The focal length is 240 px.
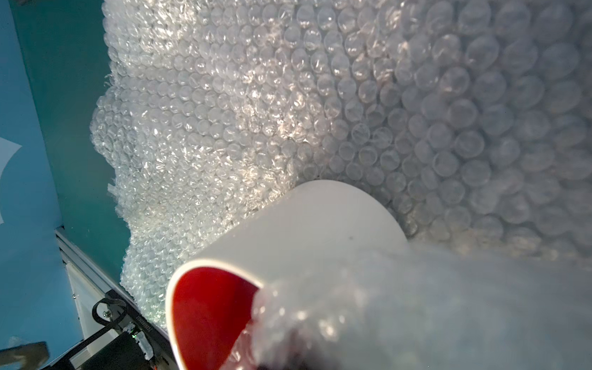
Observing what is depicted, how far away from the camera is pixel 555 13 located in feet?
0.250

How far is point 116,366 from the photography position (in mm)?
306

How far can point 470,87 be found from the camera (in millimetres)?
90

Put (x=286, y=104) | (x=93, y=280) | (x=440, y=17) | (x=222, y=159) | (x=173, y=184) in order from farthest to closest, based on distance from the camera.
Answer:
(x=93, y=280) > (x=173, y=184) > (x=222, y=159) > (x=286, y=104) > (x=440, y=17)

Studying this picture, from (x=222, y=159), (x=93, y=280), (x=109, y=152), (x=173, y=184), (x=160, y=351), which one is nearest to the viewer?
(x=222, y=159)

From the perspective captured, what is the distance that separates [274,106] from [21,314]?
2.323 ft

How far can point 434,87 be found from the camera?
0.095 meters

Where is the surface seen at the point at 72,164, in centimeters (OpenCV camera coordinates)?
(-33.5, -2.9, 34.5)

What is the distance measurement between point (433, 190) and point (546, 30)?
62mm

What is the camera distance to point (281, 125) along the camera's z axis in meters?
0.130

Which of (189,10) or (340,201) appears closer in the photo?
(340,201)

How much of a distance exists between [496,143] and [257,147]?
0.364ft

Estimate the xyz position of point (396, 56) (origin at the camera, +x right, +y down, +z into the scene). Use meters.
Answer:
(0.042, -0.050, 0.098)

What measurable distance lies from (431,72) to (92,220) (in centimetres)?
45.4

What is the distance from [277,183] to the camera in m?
0.142

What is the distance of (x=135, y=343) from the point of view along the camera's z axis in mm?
328

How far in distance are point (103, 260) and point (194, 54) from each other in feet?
1.232

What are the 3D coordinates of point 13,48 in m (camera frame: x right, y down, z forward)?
(-0.433, -0.195, 0.341)

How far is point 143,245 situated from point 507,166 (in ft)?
0.911

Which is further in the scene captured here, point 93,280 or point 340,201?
point 93,280

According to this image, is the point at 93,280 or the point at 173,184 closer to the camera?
the point at 173,184

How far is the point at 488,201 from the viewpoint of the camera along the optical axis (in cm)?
9.9

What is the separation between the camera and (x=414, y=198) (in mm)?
112
